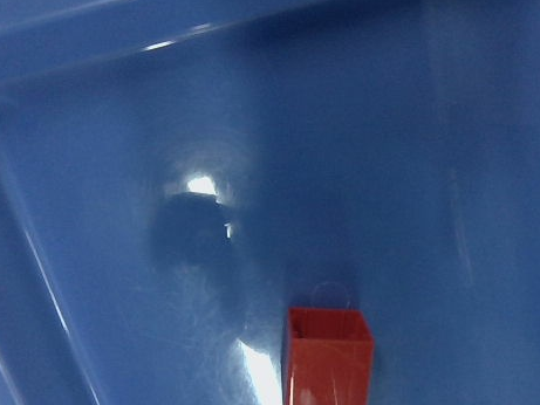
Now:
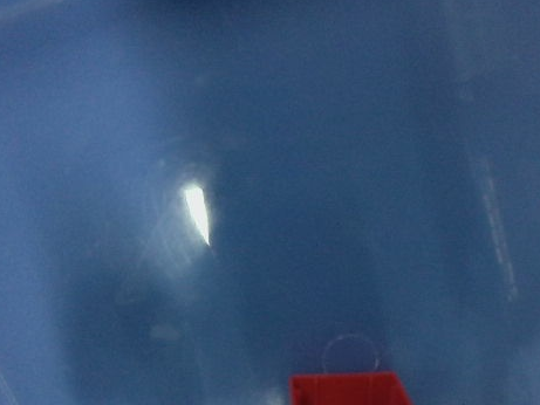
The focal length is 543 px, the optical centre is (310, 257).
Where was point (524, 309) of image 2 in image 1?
[460, 280]
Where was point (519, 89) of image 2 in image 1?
[476, 123]
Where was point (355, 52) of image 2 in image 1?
[366, 82]
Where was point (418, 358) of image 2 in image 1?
[381, 304]
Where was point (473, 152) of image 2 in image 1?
[438, 162]
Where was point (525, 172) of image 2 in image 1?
[473, 182]
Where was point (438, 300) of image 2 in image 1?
[400, 264]
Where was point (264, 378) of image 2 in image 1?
[269, 302]
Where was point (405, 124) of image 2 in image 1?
[394, 136]
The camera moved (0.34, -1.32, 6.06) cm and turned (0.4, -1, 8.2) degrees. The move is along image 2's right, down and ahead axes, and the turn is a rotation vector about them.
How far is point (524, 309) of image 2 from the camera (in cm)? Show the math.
Same point in image 1: (460, 280)
Lens distortion: small
Without the rotation = (460, 280) rotated by (-0.4, 1, -8.2) degrees = (472, 261)
Disparity in x = 472 - 524 = -52 px
Pixels from centre = 472 - 310 = 162 px
Depth = (focal length · move right - pixels from centre · move ahead) / disparity = (543 · 0.34 - 162 · 6.06) / (-52) = (184.62 - 981.72) / (-52) = -797.1 / (-52) = 15.3 cm
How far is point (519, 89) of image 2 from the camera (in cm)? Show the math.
Same point in image 1: (476, 123)
Lens distortion: small
Without the rotation = (476, 123) rotated by (-0.4, 1, -8.2) degrees = (465, 103)
Disparity in x = 465 - 519 = -54 px
Pixels from centre = 465 - 310 = 155 px
Depth = (focal length · move right - pixels from centre · move ahead) / disparity = (543 · 0.34 - 155 · 6.06) / (-54) = (184.62 - 939.3) / (-54) = -754.68 / (-54) = 14.0 cm
